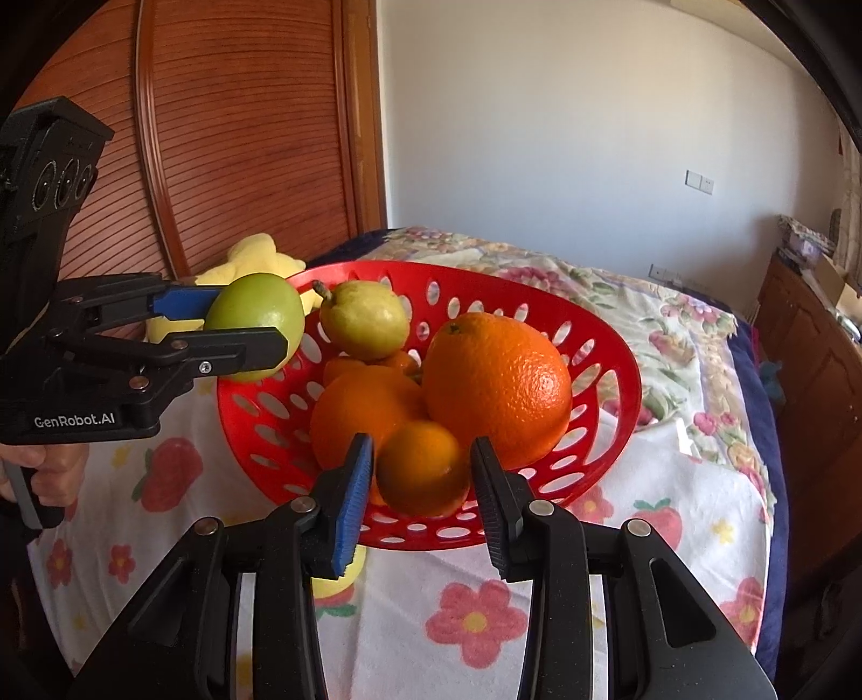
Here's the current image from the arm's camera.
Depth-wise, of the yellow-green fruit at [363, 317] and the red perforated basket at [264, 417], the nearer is the red perforated basket.
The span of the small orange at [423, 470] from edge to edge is 32 millimeters.
